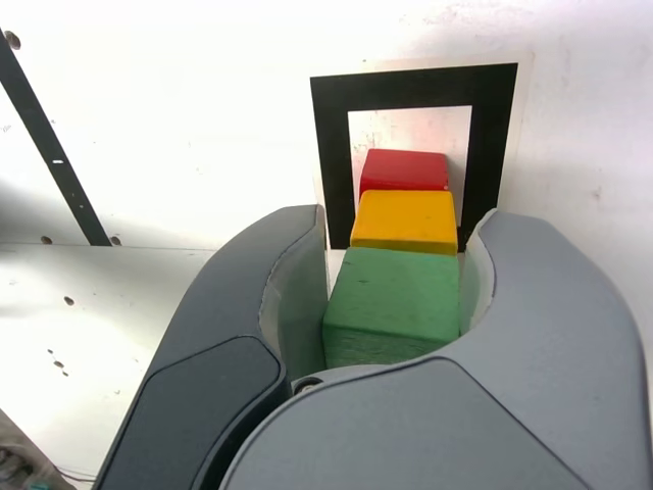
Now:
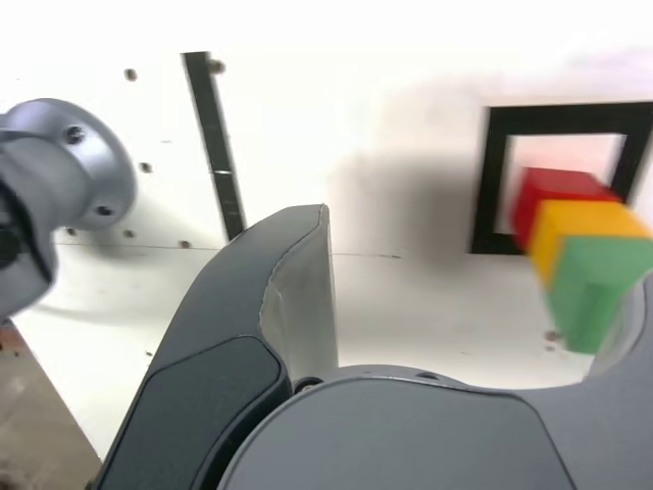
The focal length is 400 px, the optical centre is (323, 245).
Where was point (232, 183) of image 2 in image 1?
[69, 173]
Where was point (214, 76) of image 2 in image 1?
[14, 51]
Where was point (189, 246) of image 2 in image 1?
[50, 242]
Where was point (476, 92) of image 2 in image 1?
[294, 59]
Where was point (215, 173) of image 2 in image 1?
[50, 162]
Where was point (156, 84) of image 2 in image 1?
out of view
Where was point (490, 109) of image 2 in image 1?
[314, 81]
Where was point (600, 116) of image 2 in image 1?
[444, 85]
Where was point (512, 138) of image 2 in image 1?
[351, 114]
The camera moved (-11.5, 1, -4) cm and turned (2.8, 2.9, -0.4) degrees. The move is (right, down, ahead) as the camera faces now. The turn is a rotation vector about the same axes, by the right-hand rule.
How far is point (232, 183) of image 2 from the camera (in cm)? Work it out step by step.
In image 1: (69, 173)
Lens distortion: small
With the camera's turn undone = (69, 173) rotated by (-2.8, -2.9, 0.4) degrees = (42, 189)
Parallax in x = 42 - 232 = -190 px
Pixels from centre = 42 - 323 = -281 px
Depth = (focal length · move right - pixels from centre · move ahead) / parallax = (400 · (-11.5) - (-281) · (-4)) / (-190) = (-4600 - 1124) / (-190) = -5724 / (-190) = 30.1 cm
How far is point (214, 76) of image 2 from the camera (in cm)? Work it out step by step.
In image 1: (14, 51)
Lens distortion: small
With the camera's turn undone = (14, 51) rotated by (-2.8, -2.9, 0.4) degrees = (-11, 65)
Parallax in x = -11 - 214 = -225 px
Pixels from centre = -11 - 323 = -334 px
Depth = (focal length · move right - pixels from centre · move ahead) / parallax = (400 · (-11.5) - (-334) · (-4)) / (-225) = (-4600 - 1336) / (-225) = -5936 / (-225) = 26.4 cm
